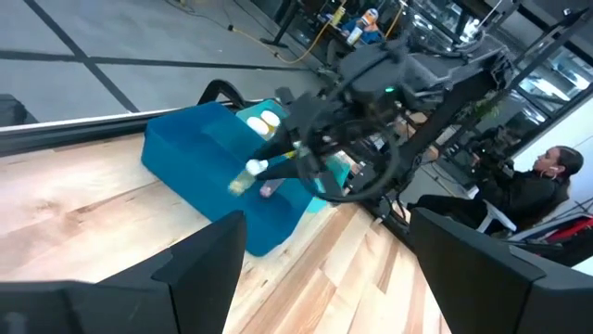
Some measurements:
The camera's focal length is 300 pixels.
Farther one, the surface at [209, 125] or the bottle seen at [243, 178]? -> The surface at [209, 125].
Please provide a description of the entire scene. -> A black robotic arm holds a small bottle with a white cap over a blue bin on a light wooden surface. The dark jaws of another gripper appear at the bottom edge of the view. In the background, a person in dark clothing is seated near various pieces of equipment and cables.
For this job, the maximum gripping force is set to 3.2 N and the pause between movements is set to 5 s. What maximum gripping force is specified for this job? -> The specified maximum is 3.2 N.
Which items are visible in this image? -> Visible items include a blue bin, small bottles, a black robotic arm, dark gripper jaws, a wooden work surface, cables and a seated person.
Please give distance of the surface at [301, 78] from the surface at [209, 125]. Answer in inches. -> 147.2 in.
Straight-line distance, the bottle seen at [243, 178] to the surface at [472, 72], in inches? -> 14.6 in.
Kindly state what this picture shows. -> The picture shows a robotic arm handling a small bottle at a blue bin on a wooden work surface, with a seated person in the background.
